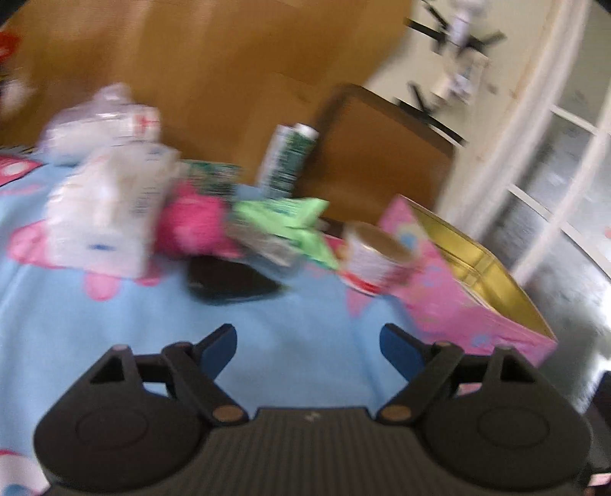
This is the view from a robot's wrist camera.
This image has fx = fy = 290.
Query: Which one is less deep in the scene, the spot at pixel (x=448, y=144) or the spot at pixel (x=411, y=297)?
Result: the spot at pixel (x=411, y=297)
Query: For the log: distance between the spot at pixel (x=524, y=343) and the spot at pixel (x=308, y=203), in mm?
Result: 357 mm
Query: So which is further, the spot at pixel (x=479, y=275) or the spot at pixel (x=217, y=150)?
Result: the spot at pixel (x=479, y=275)
